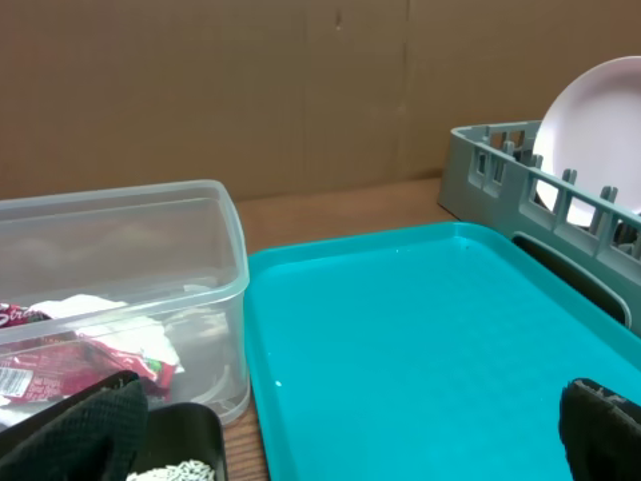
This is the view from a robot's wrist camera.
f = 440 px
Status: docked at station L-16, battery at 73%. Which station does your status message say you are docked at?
Station L-16
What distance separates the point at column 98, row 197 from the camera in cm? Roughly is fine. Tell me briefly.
38 cm.
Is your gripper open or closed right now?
The gripper is open.
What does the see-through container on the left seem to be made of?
Clear plastic
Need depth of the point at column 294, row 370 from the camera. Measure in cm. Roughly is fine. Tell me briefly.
34 cm from the camera.
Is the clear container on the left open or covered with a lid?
It is open, with no lid on it.
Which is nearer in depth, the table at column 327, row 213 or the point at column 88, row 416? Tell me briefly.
The point at column 88, row 416 is closest.
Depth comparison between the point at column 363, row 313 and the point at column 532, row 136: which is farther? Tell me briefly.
It's the point at column 532, row 136.
